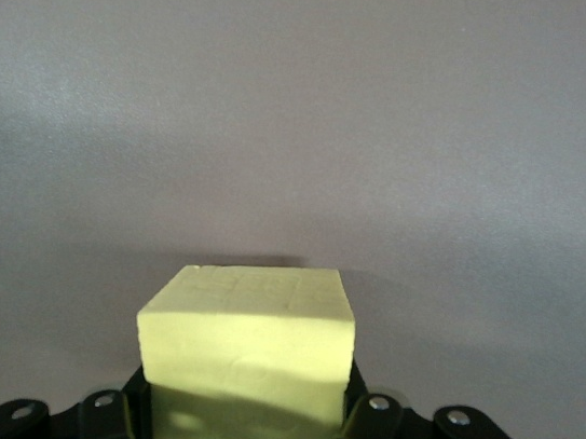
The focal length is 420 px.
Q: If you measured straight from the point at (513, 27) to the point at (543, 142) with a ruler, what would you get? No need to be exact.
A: 0.06 m.
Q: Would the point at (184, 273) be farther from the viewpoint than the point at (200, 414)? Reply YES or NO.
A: YES.
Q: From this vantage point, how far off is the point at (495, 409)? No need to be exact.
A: 0.21 m.
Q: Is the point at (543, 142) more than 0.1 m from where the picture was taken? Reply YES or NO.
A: YES.
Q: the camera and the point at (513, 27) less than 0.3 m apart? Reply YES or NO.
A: YES.
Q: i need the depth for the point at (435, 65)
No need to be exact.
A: 0.20 m.
